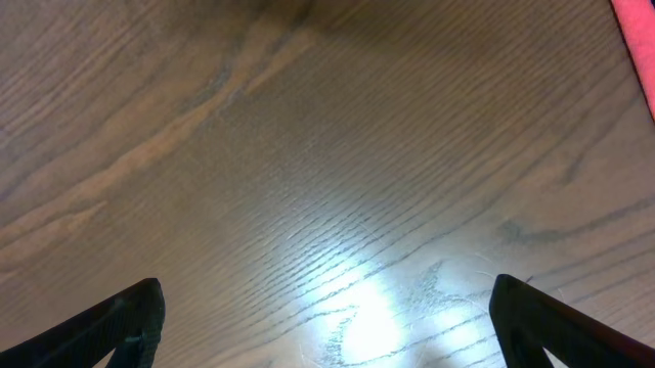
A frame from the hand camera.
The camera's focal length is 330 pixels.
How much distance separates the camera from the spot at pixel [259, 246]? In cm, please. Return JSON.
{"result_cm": 25.6}

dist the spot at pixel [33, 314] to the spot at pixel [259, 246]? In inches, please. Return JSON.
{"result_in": 8.2}

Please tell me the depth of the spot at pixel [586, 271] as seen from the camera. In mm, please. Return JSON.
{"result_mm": 244}

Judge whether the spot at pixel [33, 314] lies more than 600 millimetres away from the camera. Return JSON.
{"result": false}

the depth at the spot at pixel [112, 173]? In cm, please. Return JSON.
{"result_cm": 25.2}

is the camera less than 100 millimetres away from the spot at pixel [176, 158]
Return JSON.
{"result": false}

